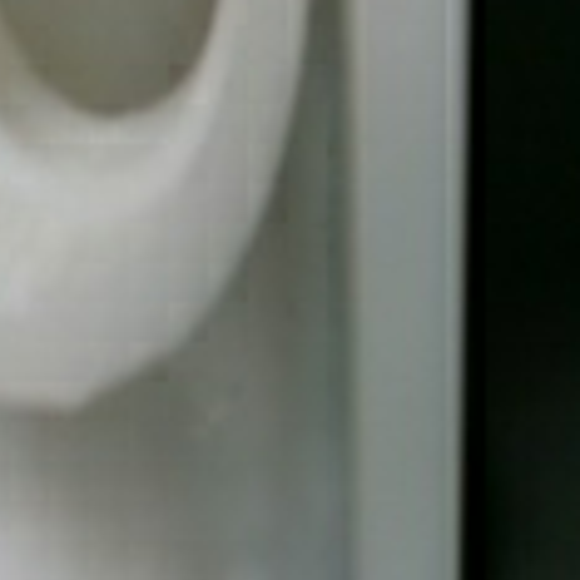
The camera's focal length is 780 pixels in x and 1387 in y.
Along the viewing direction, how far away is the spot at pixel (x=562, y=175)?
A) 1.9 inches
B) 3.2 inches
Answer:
B
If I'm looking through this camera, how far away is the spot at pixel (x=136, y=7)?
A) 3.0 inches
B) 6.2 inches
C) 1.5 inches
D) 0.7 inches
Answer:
A
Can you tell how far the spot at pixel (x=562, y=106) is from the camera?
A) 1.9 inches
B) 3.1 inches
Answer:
B
